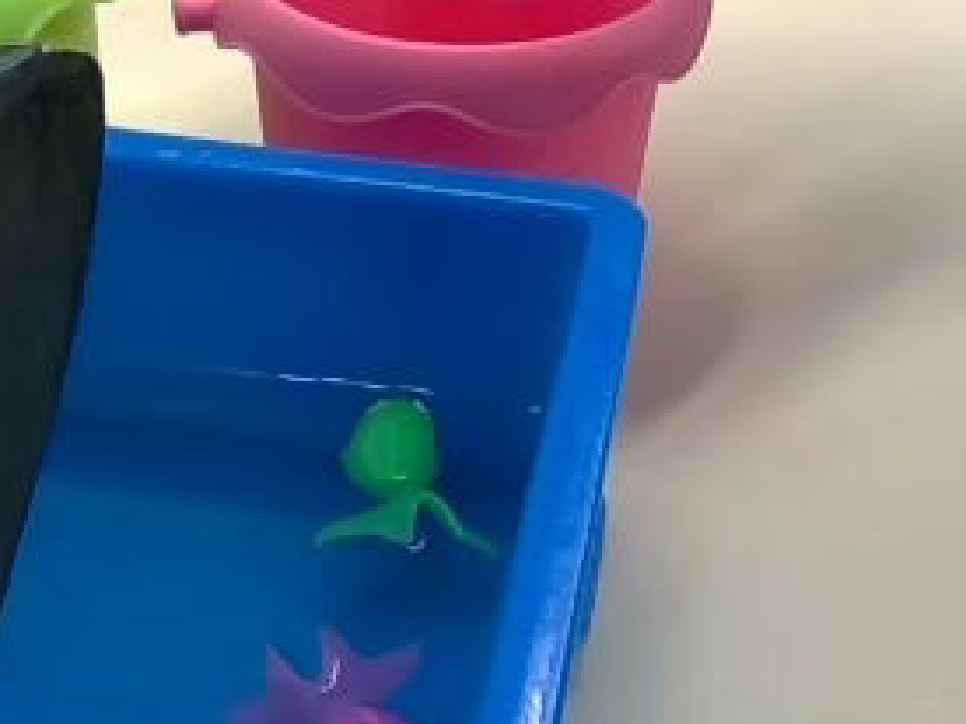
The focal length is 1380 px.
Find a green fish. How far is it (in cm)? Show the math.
Position in the image: (393, 463)
Edge pixels: (406, 542), (414, 399)
Apparent size = √((414 - 406)² + (542 - 399)²) = 143 px
Real size ≈ 2.8 cm
Distance = focal length × real size / apparent size = 1380 × 2.8 / 143 = 27.0 cm
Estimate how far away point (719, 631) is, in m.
0.268
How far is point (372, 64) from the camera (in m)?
0.293
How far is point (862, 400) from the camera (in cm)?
33.0
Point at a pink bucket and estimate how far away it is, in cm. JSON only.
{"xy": [533, 64], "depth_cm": 29.2}
